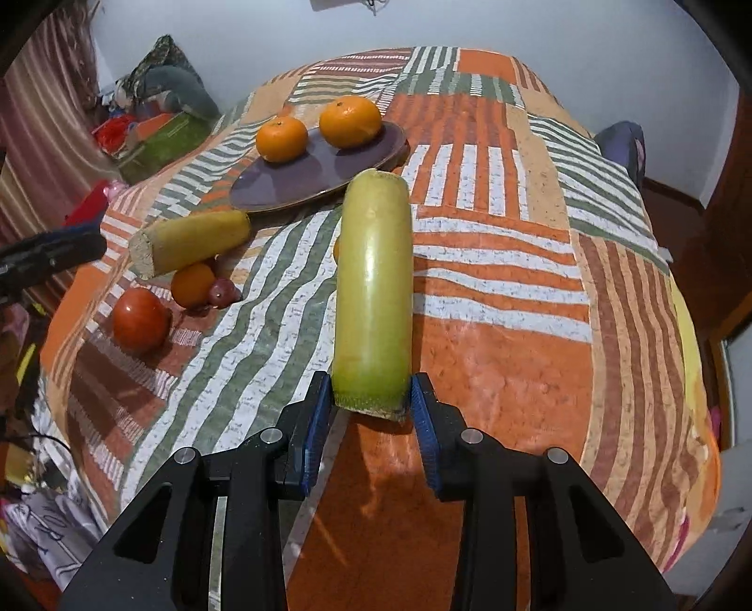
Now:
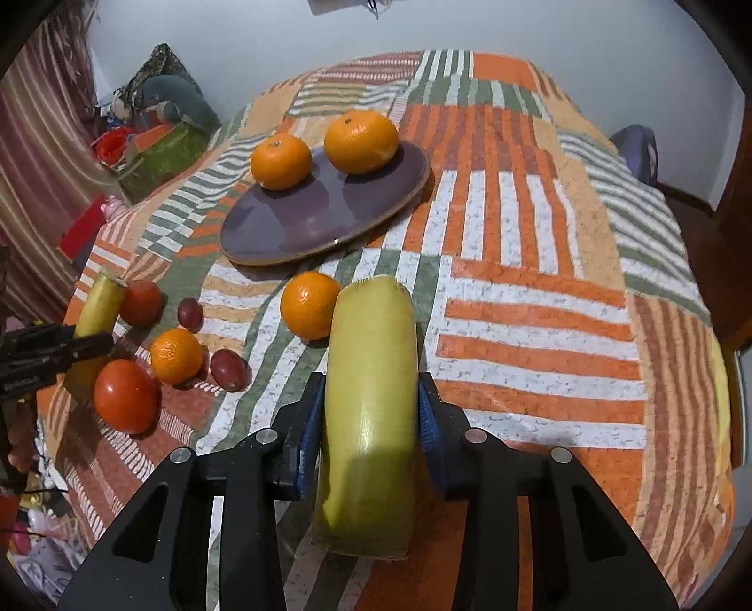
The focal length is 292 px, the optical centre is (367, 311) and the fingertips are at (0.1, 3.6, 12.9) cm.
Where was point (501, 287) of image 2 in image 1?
[456, 220]
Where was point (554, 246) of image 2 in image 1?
[504, 196]
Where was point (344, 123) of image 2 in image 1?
[336, 106]
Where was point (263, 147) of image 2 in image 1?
[267, 127]
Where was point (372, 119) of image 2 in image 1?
[360, 102]
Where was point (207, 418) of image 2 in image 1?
[213, 323]
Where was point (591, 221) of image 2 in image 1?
[540, 178]
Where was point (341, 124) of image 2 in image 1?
[334, 107]
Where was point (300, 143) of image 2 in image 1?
[299, 123]
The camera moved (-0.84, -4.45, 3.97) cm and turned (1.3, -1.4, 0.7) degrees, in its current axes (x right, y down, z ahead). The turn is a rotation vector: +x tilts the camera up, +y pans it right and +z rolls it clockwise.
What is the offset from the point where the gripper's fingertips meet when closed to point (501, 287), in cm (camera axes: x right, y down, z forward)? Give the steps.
Match in image 1: (456, 220)
Lens distortion: too large to triangulate
Depth by eye ≈ 14.6 cm
Right of the camera ≈ 7.3 cm
Down from the camera ≈ -1.3 cm
From the fingertips = (right, down, depth) − fingertips = (7.3, -1.3, 14.6) − (0.1, 3.6, 12.9) = (7.2, -4.9, 1.7) cm
Would the fingertips close on that exact spot? no
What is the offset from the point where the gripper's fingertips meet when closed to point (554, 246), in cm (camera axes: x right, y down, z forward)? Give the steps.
Match in image 1: (504, 196)
Lens distortion: too large to triangulate
Depth by eye ≈ 15.1 cm
Right of the camera ≈ 11.7 cm
Down from the camera ≈ -4.1 cm
From the fingertips = (right, down, depth) − fingertips = (11.7, -4.1, 15.1) − (0.1, 3.6, 12.9) = (11.6, -7.7, 2.2) cm
Would the fingertips close on that exact spot? no
